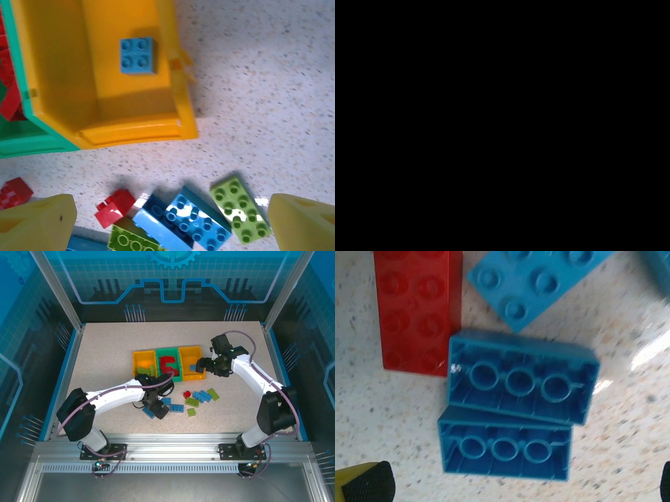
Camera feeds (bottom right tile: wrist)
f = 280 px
Query: up or down in the cam view to aim at the red two-by-four brick at (415, 295)
A: up B: down
Result: A
Query: Estimate the sideways and vertical offset of the studs-up blue brick at (556, 252) from the gripper's line of sight.
A: right 1.0 cm and down 6.6 cm B: right 1.0 cm and up 6.6 cm
Result: B
Query: What's the remaining forward stroke to the studs-up blue brick at (556, 252)?
A: 2.5 cm B: 1.3 cm C: 4.8 cm D: 9.1 cm
Result: C
Query: The red two-by-four brick at (415, 295) sideways from the fingers: how far?
A: left 4.7 cm B: right 4.7 cm
Result: A
